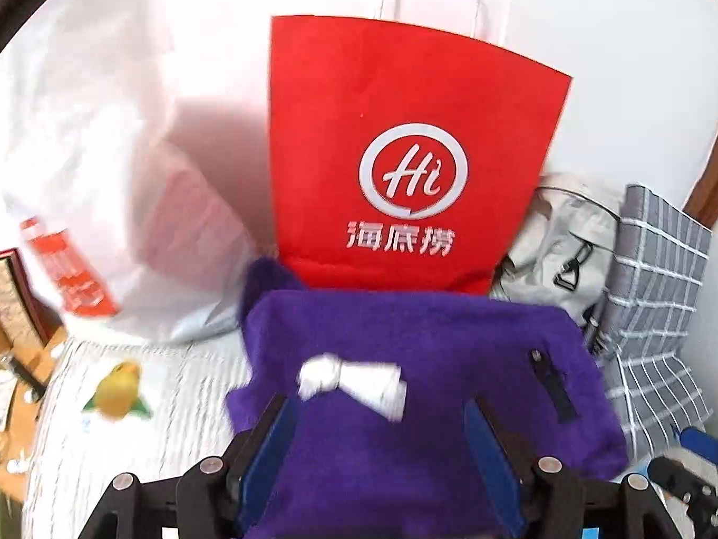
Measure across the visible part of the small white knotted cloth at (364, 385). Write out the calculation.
True size ≈ 9.4 cm
Edges: (299, 369), (405, 396)
Apparent size = √((405 - 299)² + (396 - 369)²) = 109 px
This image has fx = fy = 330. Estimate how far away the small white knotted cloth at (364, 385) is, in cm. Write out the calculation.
Distance from the camera = focal length · true size / apparent size = 330 · 9.4 / 109 = 28.5 cm
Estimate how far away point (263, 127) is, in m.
0.28
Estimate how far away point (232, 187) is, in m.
0.32
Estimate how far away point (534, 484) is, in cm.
6.8
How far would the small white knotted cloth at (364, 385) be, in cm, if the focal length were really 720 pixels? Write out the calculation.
Distance from the camera = focal length · true size / apparent size = 720 · 9.4 / 109 = 62.1 cm
